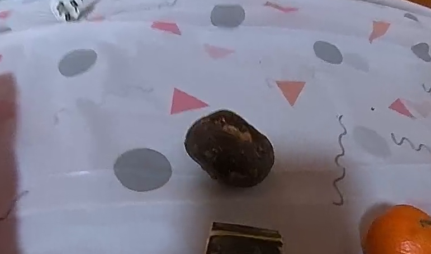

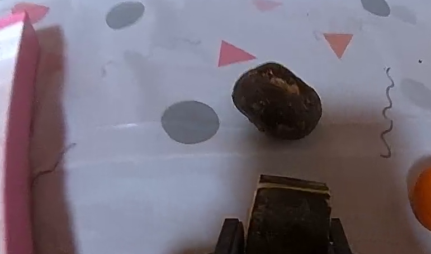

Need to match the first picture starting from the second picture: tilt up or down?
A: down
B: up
B
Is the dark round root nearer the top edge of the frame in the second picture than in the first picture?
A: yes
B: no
A
